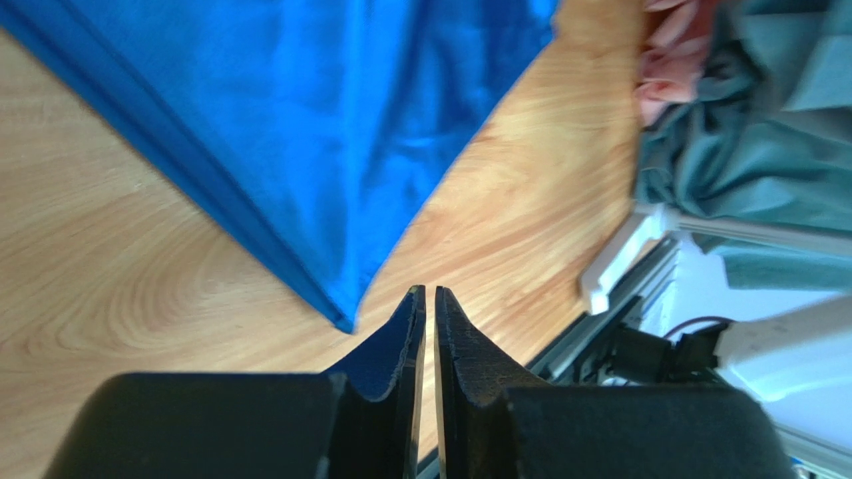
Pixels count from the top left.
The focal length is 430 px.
By how much should the gripper move forward to bring its tips level with the cloth at (303, 107)? Answer in a sentence.
Depth-wise, along the approach, the cloth at (303, 107) lies in front of the fingers by 6.8 cm.
What direction, left or right, puts the gripper in line with the cloth at (303, 107)? Answer in a sentence.
With respect to the fingers, the cloth at (303, 107) is located on the left.
